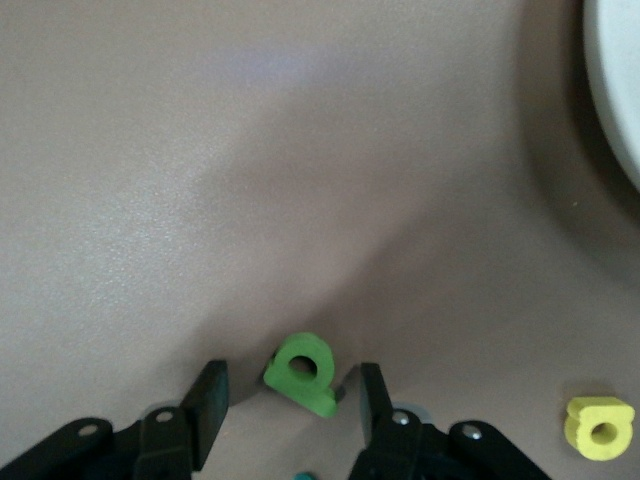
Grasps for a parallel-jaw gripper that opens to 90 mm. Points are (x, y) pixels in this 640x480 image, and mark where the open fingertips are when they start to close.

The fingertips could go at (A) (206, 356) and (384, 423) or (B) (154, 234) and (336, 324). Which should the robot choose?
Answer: A

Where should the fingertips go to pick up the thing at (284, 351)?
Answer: [[279, 414], [345, 320]]

